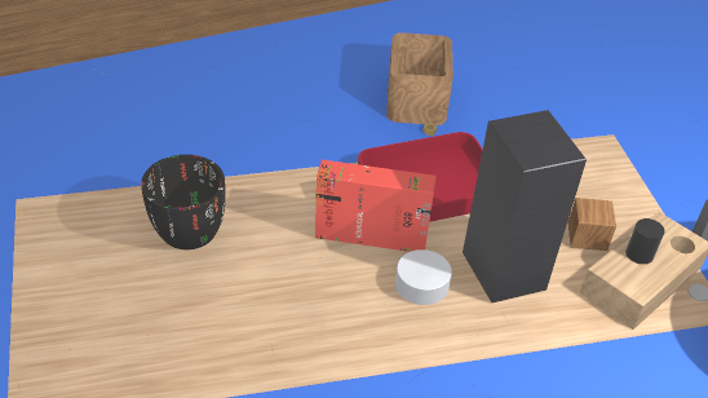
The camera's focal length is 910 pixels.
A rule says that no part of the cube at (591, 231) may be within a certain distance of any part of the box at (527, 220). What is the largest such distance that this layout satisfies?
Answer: 48 millimetres.
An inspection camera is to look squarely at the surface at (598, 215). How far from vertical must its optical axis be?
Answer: 0°.
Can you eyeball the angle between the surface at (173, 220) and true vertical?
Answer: 2°.
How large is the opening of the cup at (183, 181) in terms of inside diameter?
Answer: 69 millimetres.
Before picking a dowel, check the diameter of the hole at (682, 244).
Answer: 23 millimetres.
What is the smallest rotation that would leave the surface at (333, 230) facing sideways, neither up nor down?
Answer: 0°.
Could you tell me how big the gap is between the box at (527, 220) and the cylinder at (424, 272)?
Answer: 28 millimetres.
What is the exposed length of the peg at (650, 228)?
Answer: 33 millimetres.
